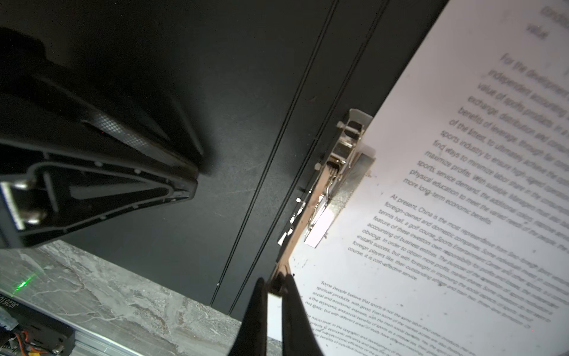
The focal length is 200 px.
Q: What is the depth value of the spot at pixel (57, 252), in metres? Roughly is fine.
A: Depth: 0.20 m.
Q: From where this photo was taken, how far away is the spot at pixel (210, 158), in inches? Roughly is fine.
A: 5 in from the camera.
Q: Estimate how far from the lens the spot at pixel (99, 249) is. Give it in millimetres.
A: It's 185 mm away.
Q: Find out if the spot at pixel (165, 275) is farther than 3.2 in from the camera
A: Yes.
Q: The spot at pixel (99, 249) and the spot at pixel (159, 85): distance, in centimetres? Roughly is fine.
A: Looks like 16 cm.
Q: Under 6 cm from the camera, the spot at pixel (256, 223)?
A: No.
